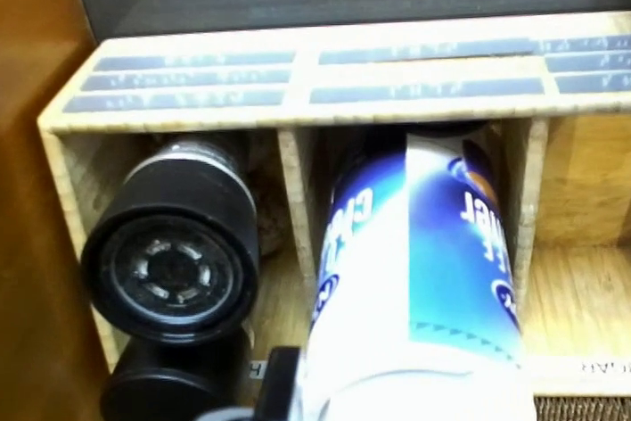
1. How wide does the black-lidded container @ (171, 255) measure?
5.6 cm
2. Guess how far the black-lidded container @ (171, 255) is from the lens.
22.4 cm
